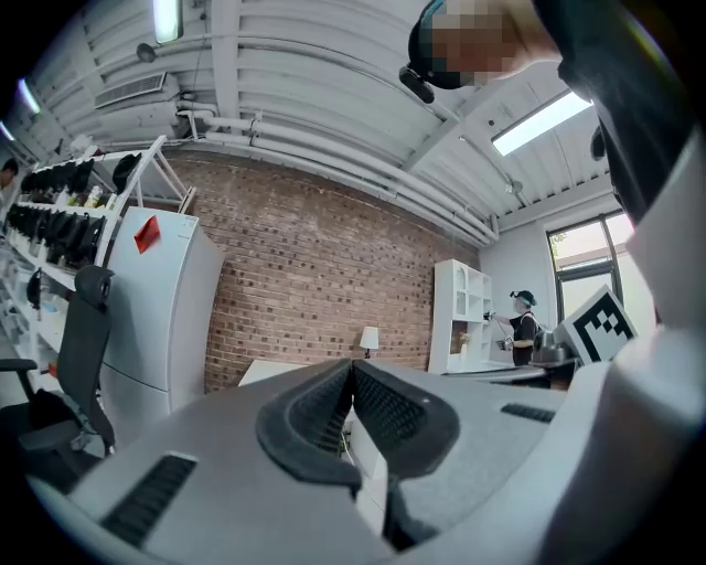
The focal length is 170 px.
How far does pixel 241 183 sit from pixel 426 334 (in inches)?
97.26

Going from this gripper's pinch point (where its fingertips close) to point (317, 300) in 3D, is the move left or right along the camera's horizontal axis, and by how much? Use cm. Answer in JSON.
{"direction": "left", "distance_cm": 30.2}

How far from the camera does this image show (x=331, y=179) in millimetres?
1594

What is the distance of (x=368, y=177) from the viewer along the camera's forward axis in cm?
147.5

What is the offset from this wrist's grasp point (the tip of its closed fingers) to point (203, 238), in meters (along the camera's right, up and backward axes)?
(-0.799, 0.263, -0.586)

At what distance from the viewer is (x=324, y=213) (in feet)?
4.946

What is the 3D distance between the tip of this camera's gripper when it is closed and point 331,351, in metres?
1.367

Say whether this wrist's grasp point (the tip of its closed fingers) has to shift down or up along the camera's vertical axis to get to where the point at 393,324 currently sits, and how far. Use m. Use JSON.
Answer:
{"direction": "down", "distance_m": 0.421}

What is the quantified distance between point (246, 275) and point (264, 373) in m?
0.733

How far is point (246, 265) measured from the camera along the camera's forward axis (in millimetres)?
1174

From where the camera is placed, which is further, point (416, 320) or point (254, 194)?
point (416, 320)

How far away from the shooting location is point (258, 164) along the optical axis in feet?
4.279

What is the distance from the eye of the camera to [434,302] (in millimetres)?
1896

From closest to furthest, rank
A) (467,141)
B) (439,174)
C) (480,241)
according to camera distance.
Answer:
(467,141) < (439,174) < (480,241)

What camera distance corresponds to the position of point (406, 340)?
165.5cm

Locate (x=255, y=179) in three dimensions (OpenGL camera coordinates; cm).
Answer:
(-89.9, 92.1, -127.8)

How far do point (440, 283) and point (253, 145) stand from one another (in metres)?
2.350

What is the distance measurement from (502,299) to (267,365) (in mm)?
3135

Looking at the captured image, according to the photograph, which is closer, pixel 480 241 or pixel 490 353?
pixel 490 353

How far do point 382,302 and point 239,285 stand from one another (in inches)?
49.80

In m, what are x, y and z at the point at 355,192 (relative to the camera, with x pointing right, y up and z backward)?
(0.038, 0.937, -1.691)

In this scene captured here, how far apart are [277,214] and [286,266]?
18.70 inches

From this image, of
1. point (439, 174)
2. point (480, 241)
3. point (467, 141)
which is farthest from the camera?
point (480, 241)

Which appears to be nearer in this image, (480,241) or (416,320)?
(416,320)

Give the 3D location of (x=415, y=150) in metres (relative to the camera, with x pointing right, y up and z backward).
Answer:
(0.686, 1.393, -1.480)

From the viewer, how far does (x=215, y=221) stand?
43.46 inches

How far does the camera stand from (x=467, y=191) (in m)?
1.861
